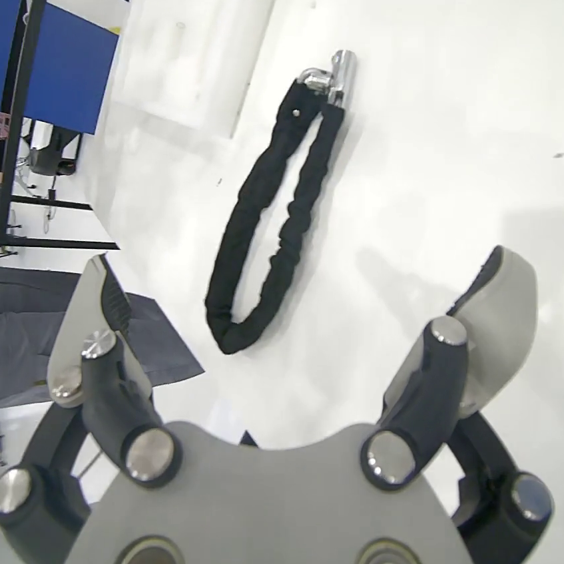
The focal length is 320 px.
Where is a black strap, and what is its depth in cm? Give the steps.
Pixel: (303, 104)
Edge pixels: (225, 353), (313, 91)
Size in pixels = √((313 - 225)² + (353 - 91)²) = 276 px
Physical size ≈ 26.3 cm
Depth = focal length × physical size / size in pixels = 320 × 26.3 / 276 = 30.5 cm
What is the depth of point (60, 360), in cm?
8.4
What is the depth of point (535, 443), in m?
0.172
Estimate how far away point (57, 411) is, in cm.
7.6
